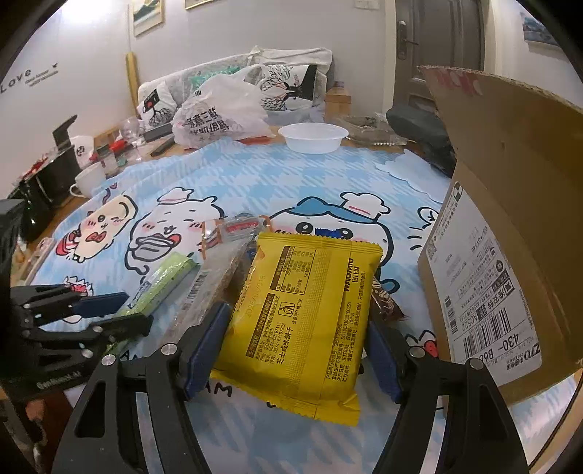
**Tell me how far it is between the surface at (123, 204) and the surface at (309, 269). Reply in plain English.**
The Euclidean distance from the surface at (123, 204) to the surface at (309, 269) measures 350 mm.

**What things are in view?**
In view are a yellow packet, other wrapped packets, a cardboard box, a white bowl, a plastic bag, a white mug, a patterned tablecloth and robot grippers.

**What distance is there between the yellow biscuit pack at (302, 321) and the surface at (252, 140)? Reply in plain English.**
The yellow biscuit pack at (302, 321) and the surface at (252, 140) sit about 469 mm from each other.

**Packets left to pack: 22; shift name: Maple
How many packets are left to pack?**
22 packets

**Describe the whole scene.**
A black gripper holds a yellow packet above a table covered with a blue and white cartoon-print cloth. Other packets lie behind it, with a second black gripper on the left and an open cardboard box on the right. A white bowl, a plastic bag and other household items sit toward the back of the room.

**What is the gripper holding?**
The gripper is holding a shiny yellow packet with printed dark patches.

